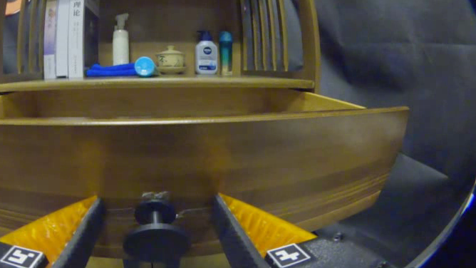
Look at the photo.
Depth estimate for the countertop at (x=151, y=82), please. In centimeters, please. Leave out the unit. 27.3
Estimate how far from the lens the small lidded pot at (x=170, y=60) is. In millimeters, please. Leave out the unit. 524
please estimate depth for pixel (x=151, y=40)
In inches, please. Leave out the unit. 21.9
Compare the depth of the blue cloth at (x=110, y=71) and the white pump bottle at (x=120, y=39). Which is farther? white pump bottle
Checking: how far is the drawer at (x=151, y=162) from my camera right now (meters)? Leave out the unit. 0.132
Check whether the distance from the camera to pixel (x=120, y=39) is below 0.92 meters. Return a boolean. True
